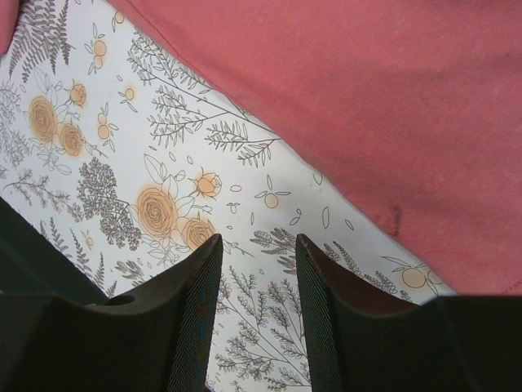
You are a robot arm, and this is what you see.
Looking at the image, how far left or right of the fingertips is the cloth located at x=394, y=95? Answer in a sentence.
The lateral offset of the cloth located at x=394, y=95 from the gripper fingertips is 65 millimeters to the right.
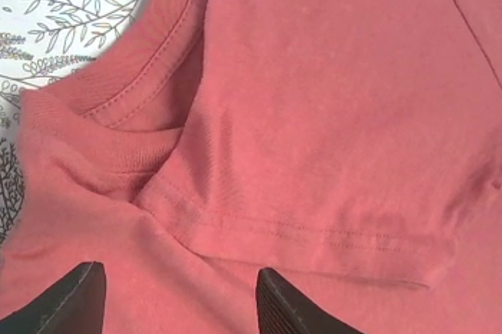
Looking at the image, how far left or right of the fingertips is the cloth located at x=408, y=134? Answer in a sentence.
The lateral offset of the cloth located at x=408, y=134 from the gripper fingertips is 114 millimeters to the right.
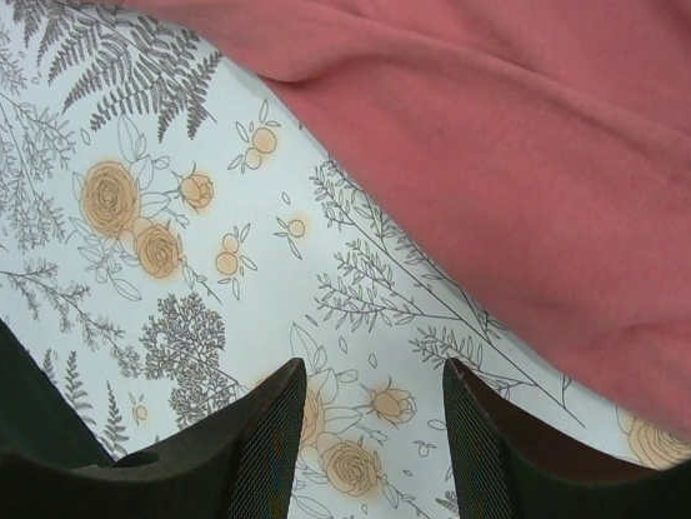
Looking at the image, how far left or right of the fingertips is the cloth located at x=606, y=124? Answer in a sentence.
The lateral offset of the cloth located at x=606, y=124 from the gripper fingertips is 82 millimeters to the right.
